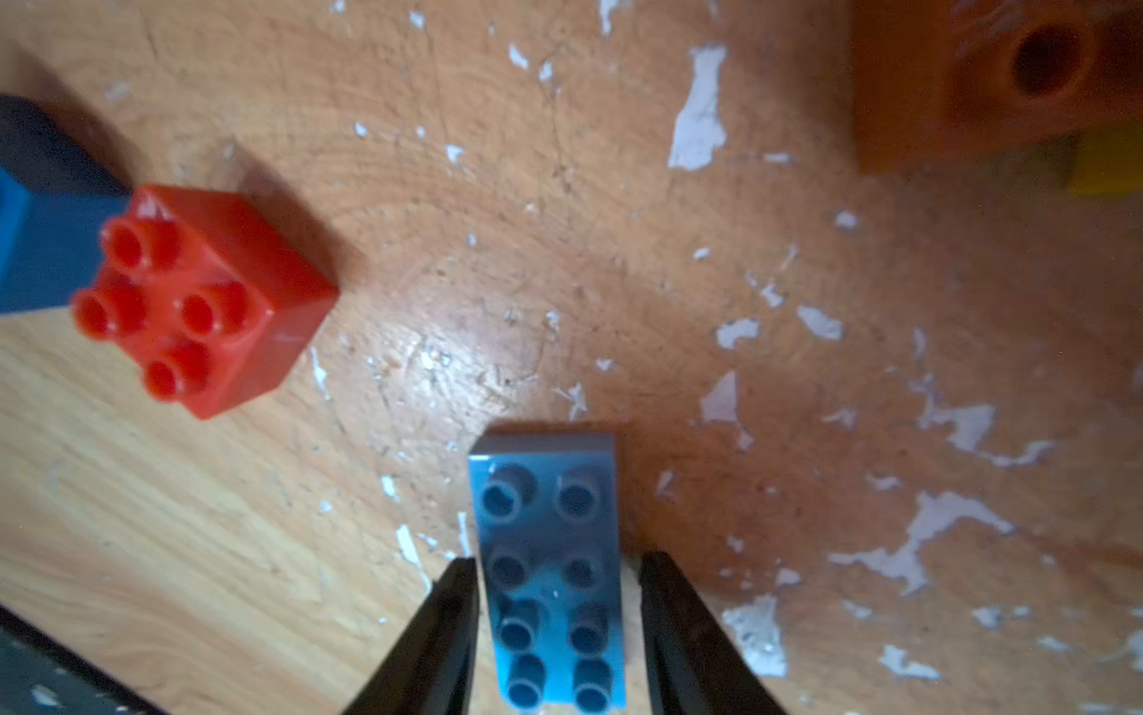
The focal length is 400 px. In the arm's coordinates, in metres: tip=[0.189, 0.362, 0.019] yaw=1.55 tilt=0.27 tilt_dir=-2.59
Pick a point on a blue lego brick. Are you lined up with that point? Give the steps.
Blue lego brick: pixel (545, 502)
Spot straight below the gripper: (561, 577)
Offset right in the image ≈ -0.002 m
Offset up in the image ≈ 0.024 m
Image right, in the arm's axes = (cos(yaw), sin(yaw)) = (cos(1.55), sin(1.55)) = (0.021, 1.000)
Image up, in the arm's axes = (-sin(yaw), cos(yaw)) = (-1.000, 0.021)
Move = offset right · image right + offset up · image up = -0.002 · (0.021, 1.000) + 0.024 · (-1.000, 0.021) = (-0.024, -0.001) m
Target = tip + move = (0.189, 0.362) + (-0.024, -0.001) = (0.165, 0.361) m
Distance to move = √((-0.024)² + (-0.001)²) = 0.024 m
Lined up (within 0.02 m)? 0.024 ≥ 0.02, so no
